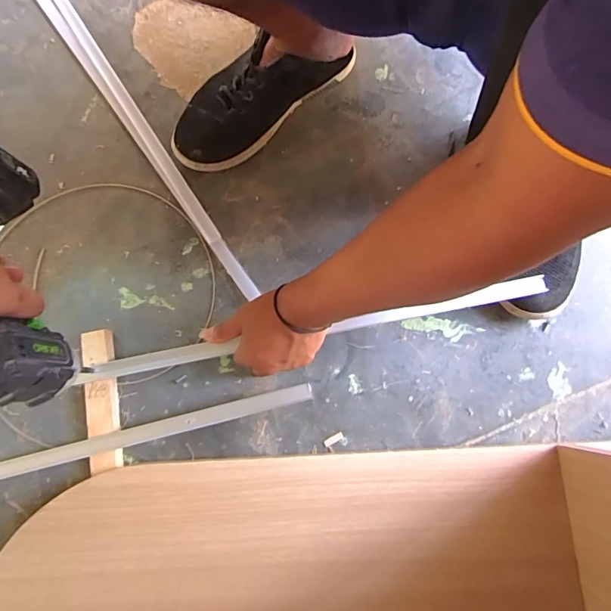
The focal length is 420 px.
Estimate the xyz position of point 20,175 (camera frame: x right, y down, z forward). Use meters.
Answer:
(-0.274, -0.125, 0.408)

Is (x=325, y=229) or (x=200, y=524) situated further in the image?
(x=325, y=229)

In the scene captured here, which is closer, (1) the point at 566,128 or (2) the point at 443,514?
(1) the point at 566,128

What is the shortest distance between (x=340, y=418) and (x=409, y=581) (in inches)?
6.55

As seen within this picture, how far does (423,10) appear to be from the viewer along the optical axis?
35.3 cm

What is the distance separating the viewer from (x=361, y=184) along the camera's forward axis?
1.743 feet

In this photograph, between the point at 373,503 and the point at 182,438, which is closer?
the point at 373,503

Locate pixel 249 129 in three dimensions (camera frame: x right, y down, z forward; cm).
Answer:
(-6.6, -20.5, 49.4)

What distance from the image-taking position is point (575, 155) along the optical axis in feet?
0.493

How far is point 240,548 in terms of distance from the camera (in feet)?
1.335

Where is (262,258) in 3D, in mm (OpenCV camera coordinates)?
(-53, -57, 515)

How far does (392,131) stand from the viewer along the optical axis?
54.6cm

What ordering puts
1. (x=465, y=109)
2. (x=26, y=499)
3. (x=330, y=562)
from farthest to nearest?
(x=465, y=109) → (x=26, y=499) → (x=330, y=562)

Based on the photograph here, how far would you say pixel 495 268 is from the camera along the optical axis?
0.210 metres

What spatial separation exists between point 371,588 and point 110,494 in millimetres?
275

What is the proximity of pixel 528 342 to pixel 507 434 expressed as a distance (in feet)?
0.349

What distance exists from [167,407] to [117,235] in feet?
0.723

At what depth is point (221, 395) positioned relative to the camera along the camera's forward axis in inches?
19.02

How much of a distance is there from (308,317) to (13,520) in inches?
15.64

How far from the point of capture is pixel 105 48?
585 millimetres

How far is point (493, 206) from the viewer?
19.1 centimetres

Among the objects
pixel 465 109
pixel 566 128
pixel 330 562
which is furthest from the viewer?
pixel 465 109

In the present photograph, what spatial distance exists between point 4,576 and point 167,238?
38.7 cm
